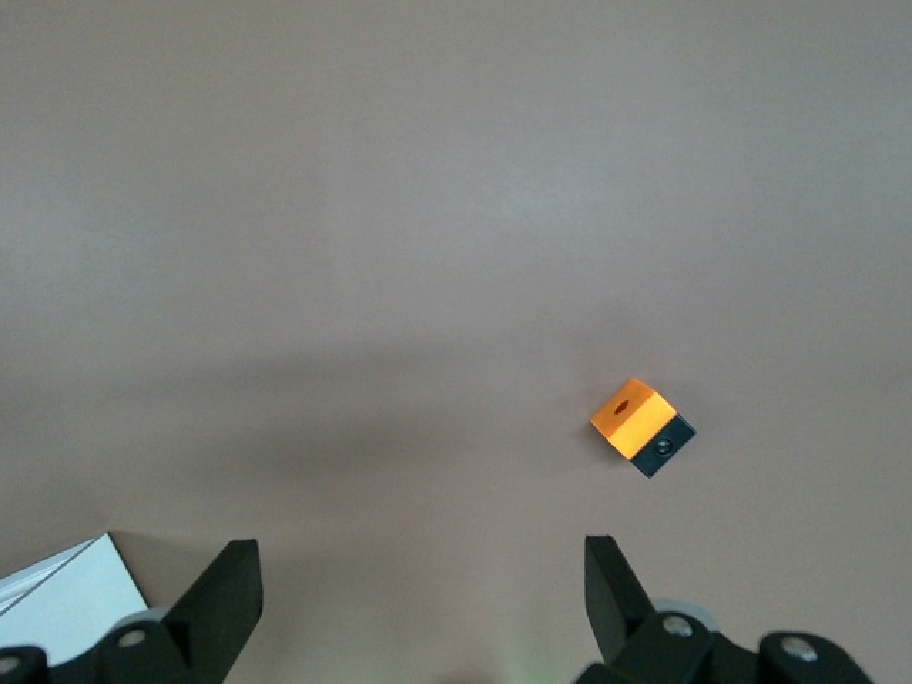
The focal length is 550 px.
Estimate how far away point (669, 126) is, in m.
0.593
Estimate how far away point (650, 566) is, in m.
0.672
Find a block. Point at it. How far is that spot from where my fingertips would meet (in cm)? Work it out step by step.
Where the fingertips would meet: at (423, 545), depth ≈ 16.4 cm
Block: at (637, 421), depth ≈ 56.5 cm
Ahead = object depth - fingertip depth = 56.5 - 16.4 = 40.1 cm
Right of the fingertips ≈ 19.4 cm
Down from the fingertips ≈ 1.9 cm
Straight-line distance = √(ahead² + right² + down²) = √(40.1² + 19.4² + 1.9²) = 44.6 cm
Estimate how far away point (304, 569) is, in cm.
66.2
